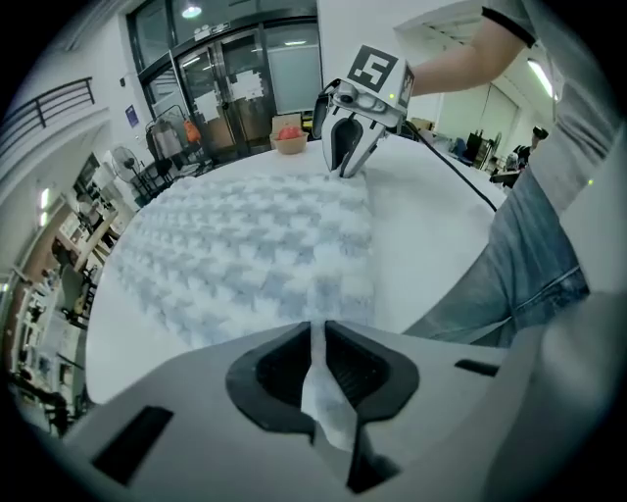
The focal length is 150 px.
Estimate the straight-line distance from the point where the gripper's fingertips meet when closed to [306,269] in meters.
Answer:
0.055

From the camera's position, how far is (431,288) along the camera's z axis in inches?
5.31

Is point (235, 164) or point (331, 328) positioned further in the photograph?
point (235, 164)

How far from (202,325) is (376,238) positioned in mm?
218

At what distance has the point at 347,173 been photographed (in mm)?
218

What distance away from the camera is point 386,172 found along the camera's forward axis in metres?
0.294

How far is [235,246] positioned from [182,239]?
0.381ft

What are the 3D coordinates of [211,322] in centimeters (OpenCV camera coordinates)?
(-10.3, 7.3, 11.9)

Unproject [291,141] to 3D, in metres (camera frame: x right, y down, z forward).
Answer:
(-0.073, -0.320, 0.387)

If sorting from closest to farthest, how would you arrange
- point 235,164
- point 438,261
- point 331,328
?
point 331,328 < point 438,261 < point 235,164

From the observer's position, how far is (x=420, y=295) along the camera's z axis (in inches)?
5.20

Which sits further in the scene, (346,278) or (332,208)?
(332,208)

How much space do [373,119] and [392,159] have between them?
0.231 meters

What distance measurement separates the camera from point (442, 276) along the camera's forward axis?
0.141 meters

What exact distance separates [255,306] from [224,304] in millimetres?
35

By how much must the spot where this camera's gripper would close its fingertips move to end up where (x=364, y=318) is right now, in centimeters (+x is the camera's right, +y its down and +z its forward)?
(3.7, 1.1, 1.6)

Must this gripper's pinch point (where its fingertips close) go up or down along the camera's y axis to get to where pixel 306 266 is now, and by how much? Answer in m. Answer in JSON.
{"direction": "up", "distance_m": 0.035}

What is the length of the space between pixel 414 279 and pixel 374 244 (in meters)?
0.061

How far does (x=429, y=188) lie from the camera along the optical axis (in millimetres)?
251

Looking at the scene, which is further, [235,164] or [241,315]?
[235,164]

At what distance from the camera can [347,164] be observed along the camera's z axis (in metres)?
0.212

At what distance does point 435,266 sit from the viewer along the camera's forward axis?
0.150 meters

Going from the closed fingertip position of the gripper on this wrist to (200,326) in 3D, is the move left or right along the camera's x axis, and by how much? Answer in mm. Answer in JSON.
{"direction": "left", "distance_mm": 123}

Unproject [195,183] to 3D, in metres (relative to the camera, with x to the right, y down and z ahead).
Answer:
(-0.362, -0.194, 0.353)

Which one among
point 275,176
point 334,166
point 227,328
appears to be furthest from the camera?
point 275,176

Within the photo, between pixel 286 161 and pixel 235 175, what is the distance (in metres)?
0.144

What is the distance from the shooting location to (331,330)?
8.9cm
